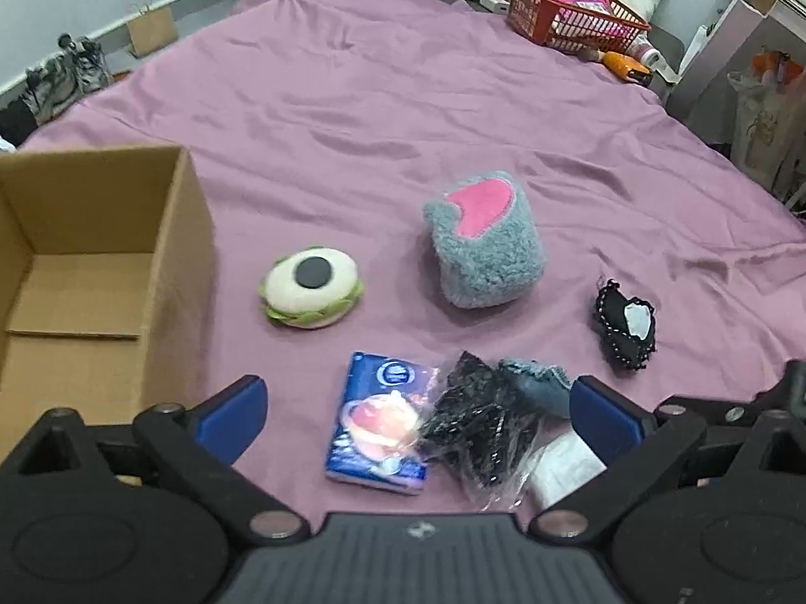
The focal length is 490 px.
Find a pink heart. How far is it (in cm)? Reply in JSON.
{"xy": [484, 243], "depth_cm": 28.1}
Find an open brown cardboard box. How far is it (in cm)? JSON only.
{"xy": [96, 233], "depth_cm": 28.2}
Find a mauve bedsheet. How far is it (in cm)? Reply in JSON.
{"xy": [359, 101], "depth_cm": 43.9}
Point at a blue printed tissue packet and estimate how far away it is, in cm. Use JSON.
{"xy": [376, 427], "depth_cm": 24.4}
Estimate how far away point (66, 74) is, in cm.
97.0
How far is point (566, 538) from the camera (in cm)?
5.7
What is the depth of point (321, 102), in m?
0.429
